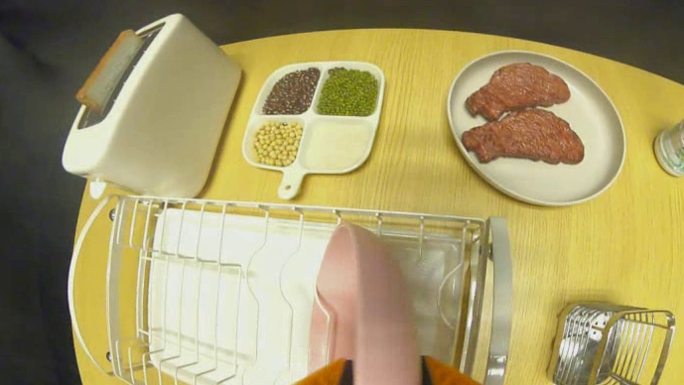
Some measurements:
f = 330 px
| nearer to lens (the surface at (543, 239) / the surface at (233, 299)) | The surface at (543, 239). |
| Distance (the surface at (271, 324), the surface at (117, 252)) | 209 millimeters. |
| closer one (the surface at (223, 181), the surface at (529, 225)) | The surface at (529, 225). |
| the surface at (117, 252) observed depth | 311 millimeters. |
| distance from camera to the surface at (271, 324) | 306 millimeters. |
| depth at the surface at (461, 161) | 316 millimeters. |
